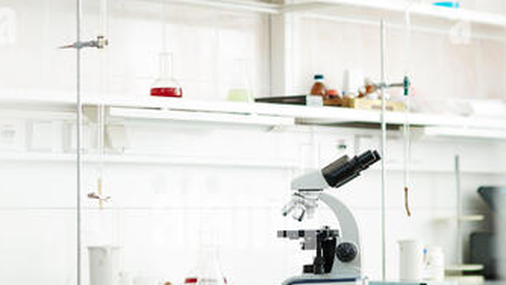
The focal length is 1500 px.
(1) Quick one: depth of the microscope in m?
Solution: Looks like 3.7 m.
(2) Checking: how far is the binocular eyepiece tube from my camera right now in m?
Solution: Somewhere near 3.7 m.
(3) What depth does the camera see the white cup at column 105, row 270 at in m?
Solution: Looks like 3.4 m.
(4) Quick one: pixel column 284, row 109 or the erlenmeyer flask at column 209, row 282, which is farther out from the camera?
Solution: Pixel column 284, row 109 lies farther out.
